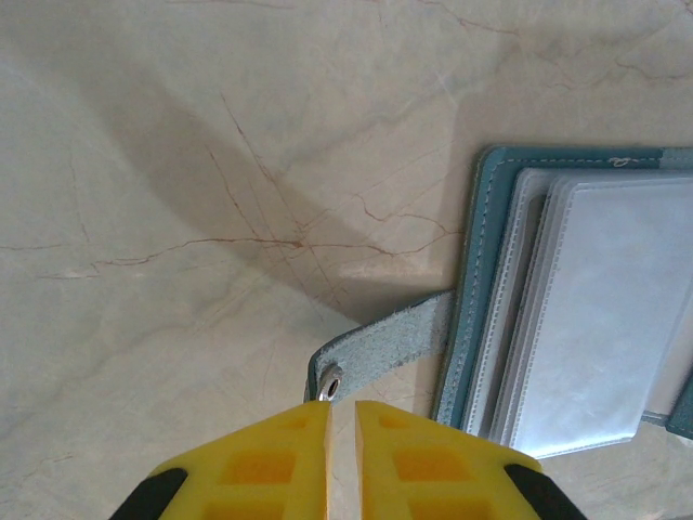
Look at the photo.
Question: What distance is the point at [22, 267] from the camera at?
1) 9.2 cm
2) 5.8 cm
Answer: 1

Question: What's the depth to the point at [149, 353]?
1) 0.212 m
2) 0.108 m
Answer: 2

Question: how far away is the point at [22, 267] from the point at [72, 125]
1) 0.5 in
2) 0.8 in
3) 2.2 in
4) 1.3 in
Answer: 4

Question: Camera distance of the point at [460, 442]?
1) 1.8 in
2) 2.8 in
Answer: 2

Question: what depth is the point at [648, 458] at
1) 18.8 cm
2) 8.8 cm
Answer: 1

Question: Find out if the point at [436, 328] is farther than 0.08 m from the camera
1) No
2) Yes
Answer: 2

